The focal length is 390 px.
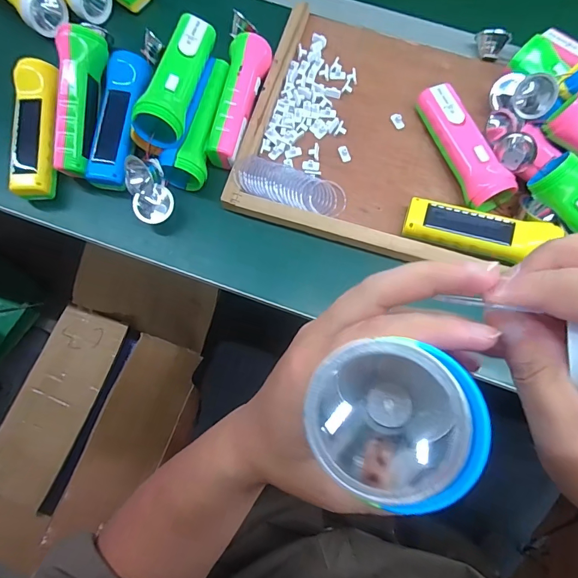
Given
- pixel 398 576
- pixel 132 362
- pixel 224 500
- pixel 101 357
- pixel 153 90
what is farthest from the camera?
pixel 101 357

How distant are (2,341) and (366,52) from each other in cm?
112.3

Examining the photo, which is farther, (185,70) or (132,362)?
(132,362)

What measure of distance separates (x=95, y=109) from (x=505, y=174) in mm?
466

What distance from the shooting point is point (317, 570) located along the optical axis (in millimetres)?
316

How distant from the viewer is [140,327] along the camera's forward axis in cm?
87.0

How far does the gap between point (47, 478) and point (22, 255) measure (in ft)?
2.318

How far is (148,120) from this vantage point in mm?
421

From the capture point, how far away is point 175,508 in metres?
0.251

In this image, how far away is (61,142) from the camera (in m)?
0.448

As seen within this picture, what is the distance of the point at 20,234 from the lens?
1161 mm

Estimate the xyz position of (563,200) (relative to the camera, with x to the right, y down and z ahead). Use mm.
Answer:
(280, -90, 395)

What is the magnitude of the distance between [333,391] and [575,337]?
9.1 centimetres

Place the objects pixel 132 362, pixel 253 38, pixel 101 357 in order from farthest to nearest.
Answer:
pixel 101 357
pixel 132 362
pixel 253 38

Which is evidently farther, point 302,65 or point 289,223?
point 302,65

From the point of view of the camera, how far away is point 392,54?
1.674ft

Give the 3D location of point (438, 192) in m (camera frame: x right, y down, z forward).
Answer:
(0.174, -0.112, 0.454)

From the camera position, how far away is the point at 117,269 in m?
0.841

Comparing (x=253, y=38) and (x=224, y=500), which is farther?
(x=253, y=38)

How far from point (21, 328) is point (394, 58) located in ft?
3.670

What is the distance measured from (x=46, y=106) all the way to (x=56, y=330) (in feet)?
1.844

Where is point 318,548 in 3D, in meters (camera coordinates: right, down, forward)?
(0.025, 0.216, 0.322)

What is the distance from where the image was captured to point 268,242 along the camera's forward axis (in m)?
0.456
